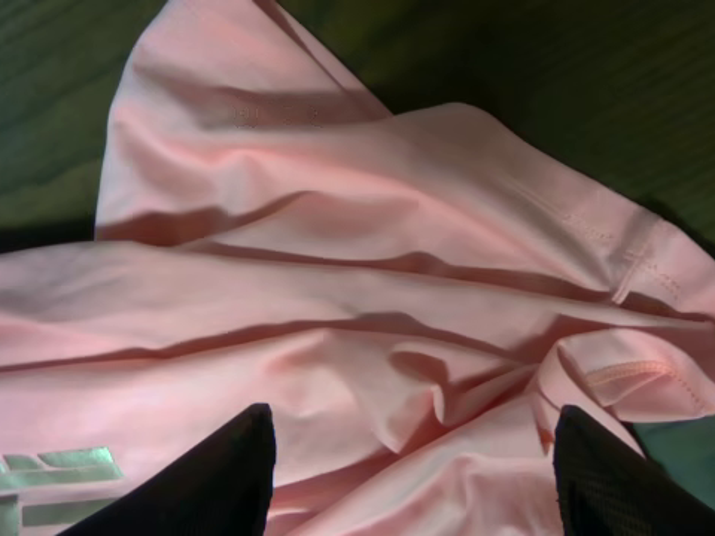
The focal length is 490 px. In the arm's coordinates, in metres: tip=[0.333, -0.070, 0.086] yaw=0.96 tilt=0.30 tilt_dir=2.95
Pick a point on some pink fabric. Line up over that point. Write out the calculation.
Pink fabric: pixel (383, 277)
Where the gripper would land: (444, 320)
Error right in the image ≈ -0.024 m
Error up in the image ≈ 0.016 m
Image right, in the arm's axes = (cos(yaw), sin(yaw)) = (cos(0.96), sin(0.96)) = (0.574, 0.819)
Image up, in the arm's axes = (-sin(yaw), cos(yaw)) = (-0.819, 0.574)
Move = error right × image right + error up × image up = -0.024 × (0.574, 0.819) + 0.016 × (-0.819, 0.574) = (-0.027, -0.010) m
New position = tip + move = (0.333, -0.070) + (-0.027, -0.010) = (0.306, -0.080) m
Length of the move = √((-0.027)² + (-0.010)²) = 0.029 m
Lined up before the move (within 0.02 m)? 0.029 ≥ 0.02, so no
